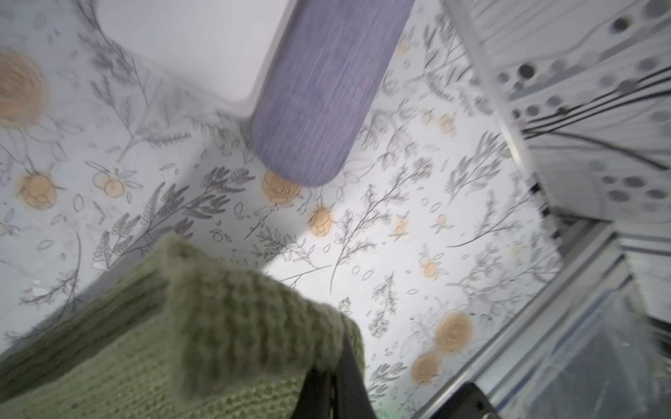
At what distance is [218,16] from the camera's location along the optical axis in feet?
0.352

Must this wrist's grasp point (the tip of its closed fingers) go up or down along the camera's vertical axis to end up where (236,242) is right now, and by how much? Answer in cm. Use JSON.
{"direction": "up", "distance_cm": 2.9}

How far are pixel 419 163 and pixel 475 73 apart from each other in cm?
8.7

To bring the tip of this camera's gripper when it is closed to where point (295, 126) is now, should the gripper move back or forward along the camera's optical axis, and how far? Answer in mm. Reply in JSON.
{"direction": "forward", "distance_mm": 40}

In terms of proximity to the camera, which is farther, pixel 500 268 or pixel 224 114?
pixel 500 268

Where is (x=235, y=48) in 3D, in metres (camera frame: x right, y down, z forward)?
(-0.045, -0.070, 0.110)

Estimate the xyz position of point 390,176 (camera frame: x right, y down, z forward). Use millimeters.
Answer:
(47, -25, 190)

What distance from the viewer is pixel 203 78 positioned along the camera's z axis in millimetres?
108

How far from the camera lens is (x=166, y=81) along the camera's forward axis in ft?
0.493

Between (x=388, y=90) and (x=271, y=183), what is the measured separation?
0.112 m

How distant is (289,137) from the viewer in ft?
0.448

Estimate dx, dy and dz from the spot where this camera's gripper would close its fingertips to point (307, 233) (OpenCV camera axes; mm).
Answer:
(-20, -33, 85)

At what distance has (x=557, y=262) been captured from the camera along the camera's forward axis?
0.240m

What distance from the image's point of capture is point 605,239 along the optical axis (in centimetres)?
25.5

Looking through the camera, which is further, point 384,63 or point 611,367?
point 611,367

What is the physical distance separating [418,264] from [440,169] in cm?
7.9

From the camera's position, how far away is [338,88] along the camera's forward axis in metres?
0.136

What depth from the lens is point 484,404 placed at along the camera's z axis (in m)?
0.229

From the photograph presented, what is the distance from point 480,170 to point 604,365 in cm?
27.9

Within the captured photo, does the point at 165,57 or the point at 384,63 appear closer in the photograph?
the point at 165,57

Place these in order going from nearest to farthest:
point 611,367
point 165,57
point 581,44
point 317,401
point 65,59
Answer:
1. point 317,401
2. point 165,57
3. point 65,59
4. point 581,44
5. point 611,367

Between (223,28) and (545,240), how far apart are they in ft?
1.016

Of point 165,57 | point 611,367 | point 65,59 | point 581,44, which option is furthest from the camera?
point 611,367

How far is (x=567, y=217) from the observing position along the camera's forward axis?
0.290 m

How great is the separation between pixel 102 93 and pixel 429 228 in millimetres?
246

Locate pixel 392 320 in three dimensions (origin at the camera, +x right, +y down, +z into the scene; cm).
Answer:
(5.2, 9.0, 20.5)

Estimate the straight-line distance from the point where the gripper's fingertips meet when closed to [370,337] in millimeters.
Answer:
123
